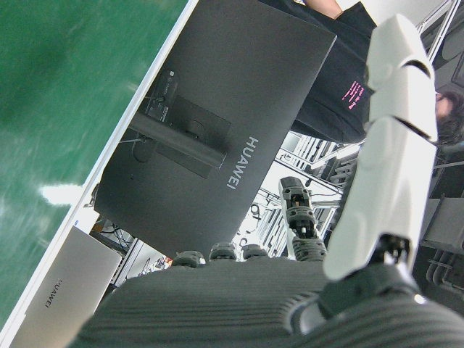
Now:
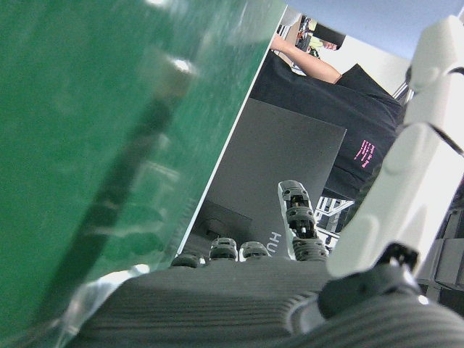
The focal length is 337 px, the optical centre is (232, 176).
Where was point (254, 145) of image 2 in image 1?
[240, 46]
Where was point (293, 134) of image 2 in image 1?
[281, 37]
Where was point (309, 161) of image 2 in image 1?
[293, 67]
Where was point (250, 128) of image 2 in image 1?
[238, 28]
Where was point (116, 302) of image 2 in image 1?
on the gripper
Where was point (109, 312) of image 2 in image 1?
on the gripper
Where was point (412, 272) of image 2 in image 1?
on the gripper
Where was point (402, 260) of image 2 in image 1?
on the gripper
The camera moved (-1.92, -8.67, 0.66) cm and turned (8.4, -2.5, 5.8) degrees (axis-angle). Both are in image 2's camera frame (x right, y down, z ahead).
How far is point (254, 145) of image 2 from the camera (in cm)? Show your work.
Match in image 1: (240, 46)
Lens distortion: small
Without the rotation = (240, 46) rotated by (-8.4, 2.5, -5.8) degrees = (244, 99)
Disparity in y = 99 − 145 = -46 px
Pixels from centre = 99 − 176 = -77 px
Depth = (focal length × move down − pixels from centre × move ahead) / disparity = (337 × (-8.67) − (-77) × 0.66) / (-46) = (-2921.79 − (-50.82)) / (-46) = -2870.97 / (-46) = 62.4 cm
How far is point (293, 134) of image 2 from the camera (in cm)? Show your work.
Match in image 1: (281, 37)
Lens distortion: small
Without the rotation = (281, 37) rotated by (-8.4, 2.5, -5.8) degrees = (282, 86)
Disparity in y = 86 − 134 = -48 px
Pixels from centre = 86 − 176 = -90 px
Depth = (focal length × move down − pixels from centre × move ahead) / disparity = (337 × (-8.67) − (-90) × 0.66) / (-48) = (-2921.79 − (-59.4)) / (-48) = -2862.39 / (-48) = 59.6 cm
